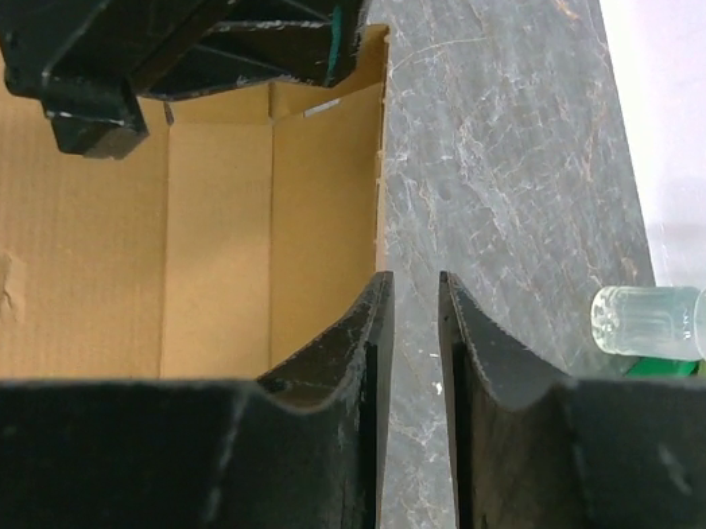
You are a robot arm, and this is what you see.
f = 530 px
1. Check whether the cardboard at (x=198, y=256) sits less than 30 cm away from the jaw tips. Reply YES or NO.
YES
